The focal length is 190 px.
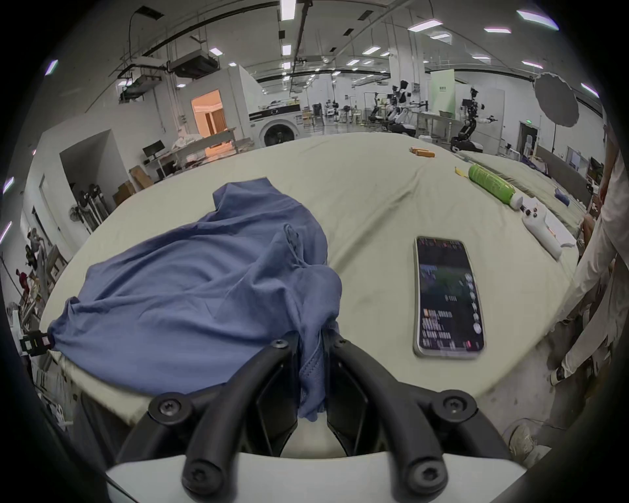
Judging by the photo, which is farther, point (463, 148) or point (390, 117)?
point (390, 117)

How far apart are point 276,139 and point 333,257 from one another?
86.76 inches

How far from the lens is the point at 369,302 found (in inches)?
6.90

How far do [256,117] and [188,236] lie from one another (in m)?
2.039

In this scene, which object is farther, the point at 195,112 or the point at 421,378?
the point at 195,112

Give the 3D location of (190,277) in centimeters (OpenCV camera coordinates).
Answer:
(-20.0, 4.2, 25.6)

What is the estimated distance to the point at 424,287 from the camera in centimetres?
16.8

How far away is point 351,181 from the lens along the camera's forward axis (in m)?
0.384

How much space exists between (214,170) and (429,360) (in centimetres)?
91.6

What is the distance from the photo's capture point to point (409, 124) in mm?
3736

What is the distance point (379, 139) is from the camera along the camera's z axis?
76.3 centimetres

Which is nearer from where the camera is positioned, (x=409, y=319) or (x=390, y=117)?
(x=409, y=319)

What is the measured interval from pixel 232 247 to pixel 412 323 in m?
0.272

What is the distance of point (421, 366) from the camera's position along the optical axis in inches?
4.74

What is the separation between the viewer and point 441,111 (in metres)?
3.041

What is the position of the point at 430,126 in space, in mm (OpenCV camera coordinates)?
(3527, -3819, 4097)

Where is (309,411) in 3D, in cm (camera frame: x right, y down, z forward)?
(-0.5, 15.0, 13.2)

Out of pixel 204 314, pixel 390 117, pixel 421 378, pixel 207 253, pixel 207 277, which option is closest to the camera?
pixel 421 378

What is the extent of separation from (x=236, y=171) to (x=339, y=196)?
0.458 meters

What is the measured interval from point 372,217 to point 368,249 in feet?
0.230

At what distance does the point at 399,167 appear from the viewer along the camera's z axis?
0.442 metres

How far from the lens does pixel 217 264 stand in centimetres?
26.5

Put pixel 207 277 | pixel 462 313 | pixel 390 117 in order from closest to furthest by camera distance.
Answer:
pixel 462 313 < pixel 207 277 < pixel 390 117
